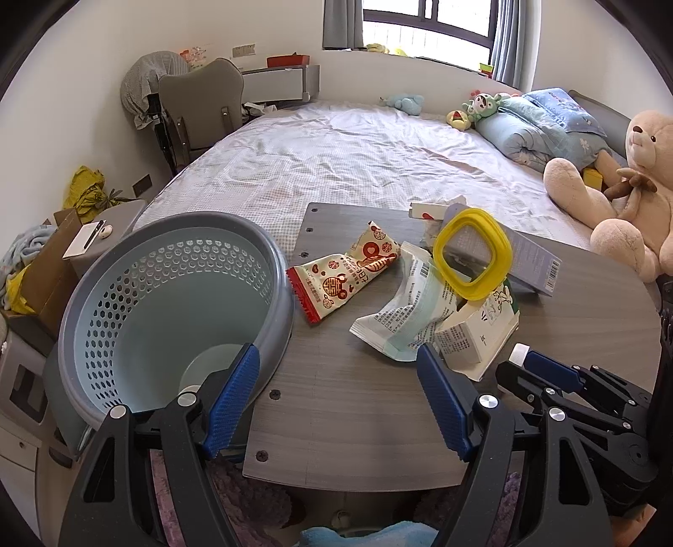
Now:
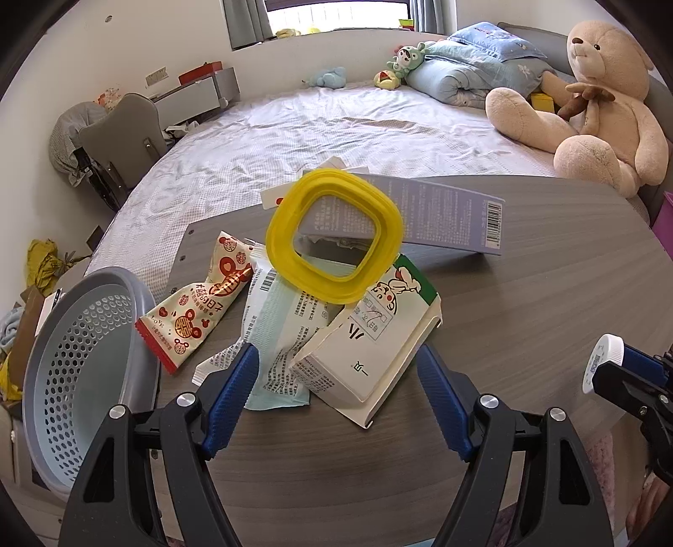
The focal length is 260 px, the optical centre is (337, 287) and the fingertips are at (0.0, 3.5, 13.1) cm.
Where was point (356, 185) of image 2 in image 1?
[490, 225]
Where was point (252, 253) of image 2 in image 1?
[403, 247]
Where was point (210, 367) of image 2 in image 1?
[374, 322]
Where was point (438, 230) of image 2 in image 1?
[522, 269]
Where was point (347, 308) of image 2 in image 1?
[470, 303]
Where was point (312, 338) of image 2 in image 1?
[450, 316]
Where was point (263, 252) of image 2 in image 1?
[414, 249]
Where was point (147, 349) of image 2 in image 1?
[292, 296]
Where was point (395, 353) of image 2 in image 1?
[497, 338]
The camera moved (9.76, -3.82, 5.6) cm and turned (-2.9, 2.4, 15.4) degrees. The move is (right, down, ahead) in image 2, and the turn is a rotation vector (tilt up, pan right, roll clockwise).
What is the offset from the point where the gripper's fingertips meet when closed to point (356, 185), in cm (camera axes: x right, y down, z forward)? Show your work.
Match in image 1: (490, 225)
Lens distortion: too large to triangulate
Depth by eye ~ 14.1 cm
Right of the camera ~ 1.1 cm
Down from the camera ~ -5.8 cm
Offset = (right, down, depth) - fingertips = (1.1, -5.8, 14.1) - (0.0, 3.5, 13.1) = (1.1, -9.3, 1.0) cm
Between the fingers? no
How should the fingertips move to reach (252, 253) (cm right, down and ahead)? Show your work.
Match in image 1: (403, 247)
Lens distortion: small
Corrected for the turn = (403, 247) rotated by (2.9, -2.4, -15.4) degrees = (378, 219)
Parallax in x = 378 - 252 = 126 px
Pixels from centre = 378 - 337 = 41 px
Depth = (focal length * move right - pixels from centre * move ahead) / parallax = (260 * 9.76 - 41 * 5.6) / 126 = (2537.6 - 229.6) / 126 = 2308 / 126 = 18.3 cm
Right of the camera ~ -6.3 cm
Down from the camera ~ -2.5 cm
Offset = (right, down, depth) - fingertips = (-6.3, -2.5, 18.3) - (0.0, 3.5, 13.1) = (-6.3, -6.0, 5.2) cm
Between the fingers? no
